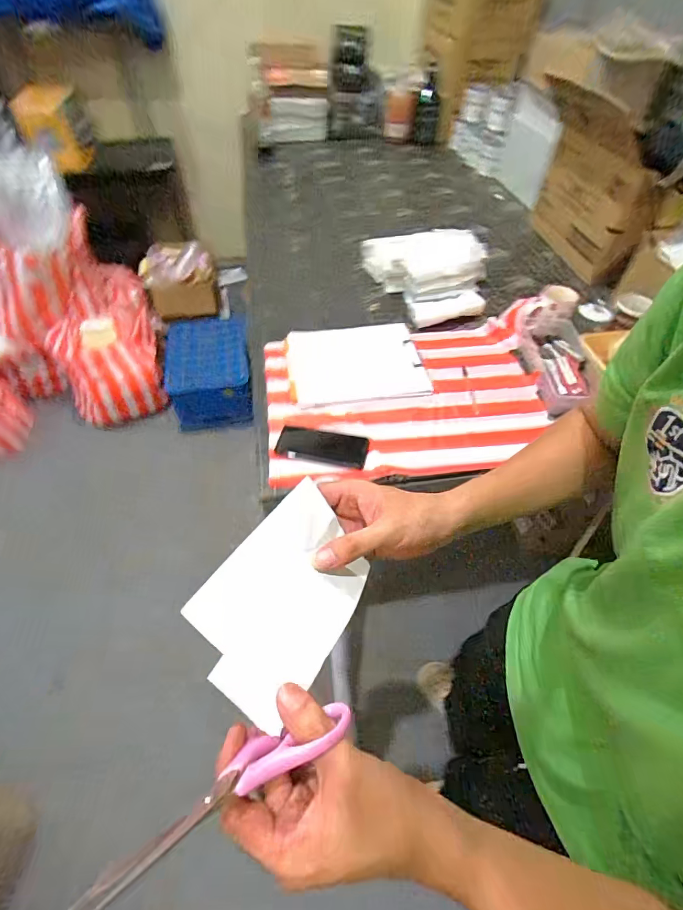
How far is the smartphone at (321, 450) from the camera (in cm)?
76.9
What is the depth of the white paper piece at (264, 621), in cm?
29.8
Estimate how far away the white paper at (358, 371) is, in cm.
92.2
